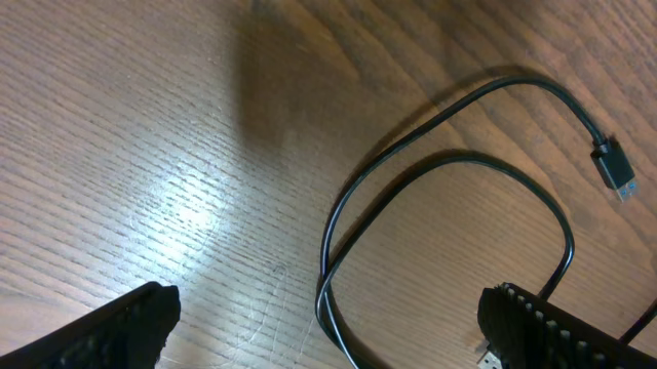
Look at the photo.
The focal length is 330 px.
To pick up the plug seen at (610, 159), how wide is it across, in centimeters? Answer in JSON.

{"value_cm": 1.8}

